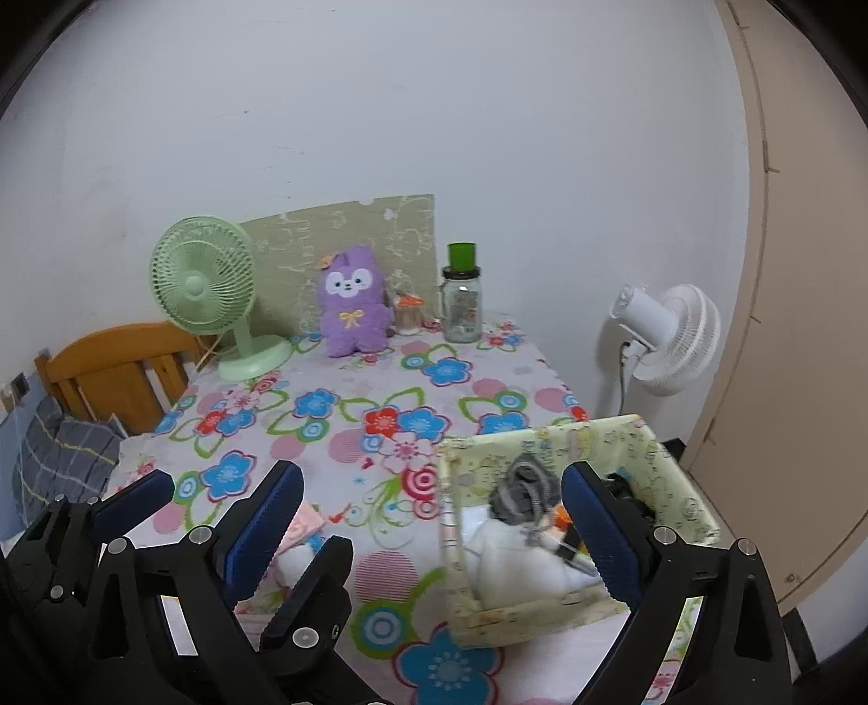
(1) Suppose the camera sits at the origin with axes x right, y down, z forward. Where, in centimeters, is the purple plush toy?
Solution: [-13.7, -9.6, 60.3]
